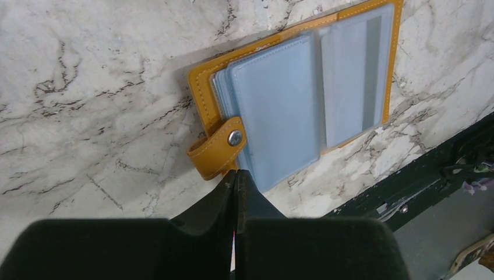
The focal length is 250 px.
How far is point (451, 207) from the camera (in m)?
0.425
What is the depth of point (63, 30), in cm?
10.4
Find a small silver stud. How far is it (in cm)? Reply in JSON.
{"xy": [235, 135], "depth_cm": 14.0}
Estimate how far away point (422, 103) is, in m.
0.247
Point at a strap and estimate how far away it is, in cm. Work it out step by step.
Position in the image: (211, 154)
Edge pixels: (197, 168), (245, 135)
Size in the image = √((245 - 197)² + (168 - 135)²) = 58 px
Physical size ≈ 3.3 cm
Distance from the camera = focal length · physical size / size in the image = 250 · 3.3 / 58 = 14.2 cm
